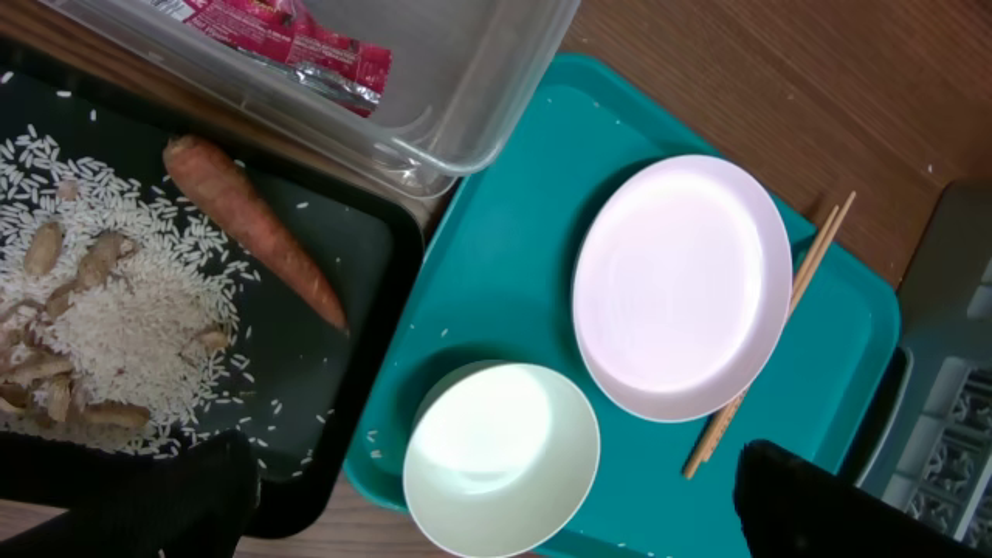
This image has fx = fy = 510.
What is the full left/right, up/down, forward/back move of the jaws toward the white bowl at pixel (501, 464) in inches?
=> Seen from the gripper's frame, the fingertips reach the white bowl at pixel (501, 464) by moving 0.1 inches to the right, 7.3 inches down and 7.0 inches forward.
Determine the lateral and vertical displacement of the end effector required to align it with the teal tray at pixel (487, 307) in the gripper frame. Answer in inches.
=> The sideways and vertical offset from the gripper's axis to the teal tray at pixel (487, 307) is 0.2 inches to the left and 3.4 inches down.
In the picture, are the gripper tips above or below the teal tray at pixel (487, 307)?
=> The gripper tips appear below the teal tray at pixel (487, 307) in the picture.
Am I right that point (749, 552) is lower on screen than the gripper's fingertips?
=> Yes.
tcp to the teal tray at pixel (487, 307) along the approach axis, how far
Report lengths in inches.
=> Projected onto the approach axis, the distance from the fingertips to the teal tray comes to 8.4 inches.
